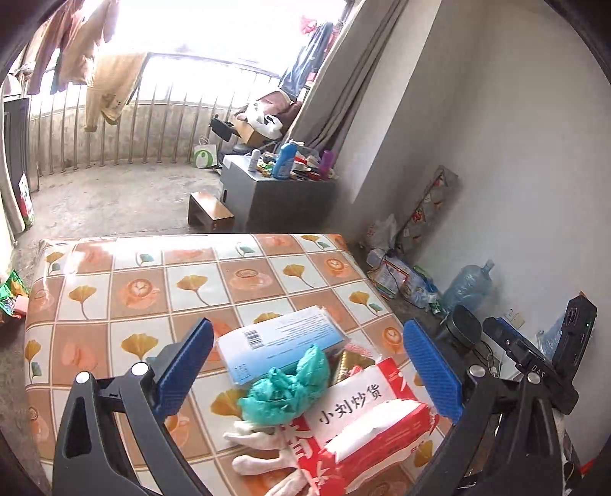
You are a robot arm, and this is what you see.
how much further back is pixel (415,375) compared to the crumpled green plastic bag seen at (286,385)
Roughly is fine. Answer in a sentence.
Taking the crumpled green plastic bag seen at (286,385) as the reference, pixel (415,375) is farther away by 5 inches.

I want the one farther from the camera, pixel (222,427) or pixel (312,76). Answer in a sentence.
When pixel (222,427) and pixel (312,76) are compared by camera distance, the farther is pixel (312,76).

Which is further off, the tiled-pattern table seen at (126,290) or pixel (109,194)? Answer in a sentence.
In terms of distance to the camera, between the tiled-pattern table seen at (126,290) and pixel (109,194) the larger belongs to pixel (109,194).

Range to the grey cabinet seen at (275,190)? Roughly is fine. Answer in a sentence.
The distance between the lens and the grey cabinet seen at (275,190) is 42 inches.

Is pixel (123,321) or the small stool seen at (209,209) the nearer one? Answer in a sentence.
In the comparison between pixel (123,321) and the small stool seen at (209,209), the closer to the camera is pixel (123,321).

Distance of the tiled-pattern table seen at (126,290) relative to the grey cabinet seen at (275,190)? Roughly is fine. Answer in a sentence.
The grey cabinet seen at (275,190) and the tiled-pattern table seen at (126,290) sit about 35 inches from each other.

I'd like the distance from the camera to pixel (355,77). Roughly is fine. Answer in a sentence.
In camera coordinates, pixel (355,77) has a depth of 44 inches.

Pixel (324,266) — depth? Roughly is fine. Answer in a sentence.
In camera coordinates, pixel (324,266) has a depth of 20 inches.

